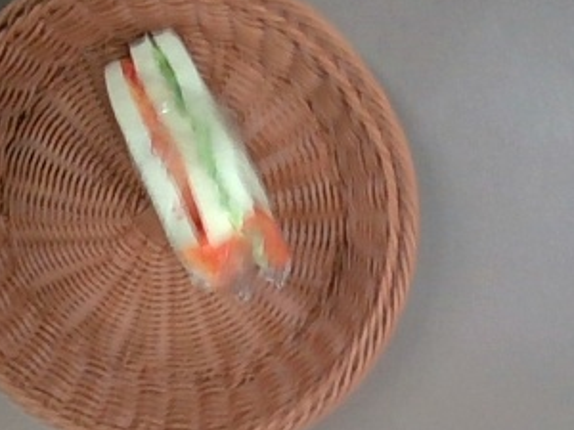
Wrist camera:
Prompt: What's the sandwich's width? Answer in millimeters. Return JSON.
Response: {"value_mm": 51}

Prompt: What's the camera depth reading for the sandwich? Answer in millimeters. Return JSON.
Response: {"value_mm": 356}

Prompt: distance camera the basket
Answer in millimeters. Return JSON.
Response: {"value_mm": 493}

